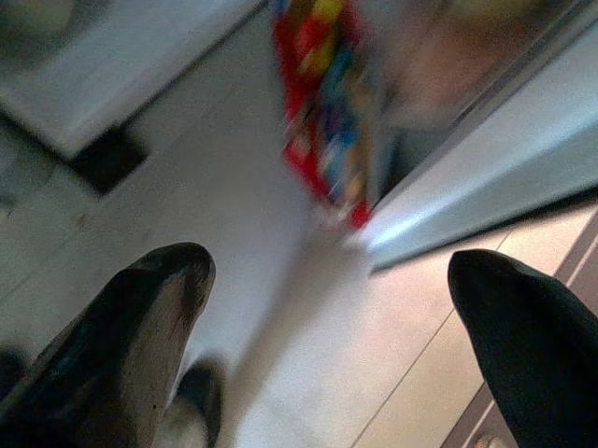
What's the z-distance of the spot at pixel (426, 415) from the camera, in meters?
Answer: 0.653
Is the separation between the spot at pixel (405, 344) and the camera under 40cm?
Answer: nope
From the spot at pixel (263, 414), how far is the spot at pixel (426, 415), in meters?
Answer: 0.283
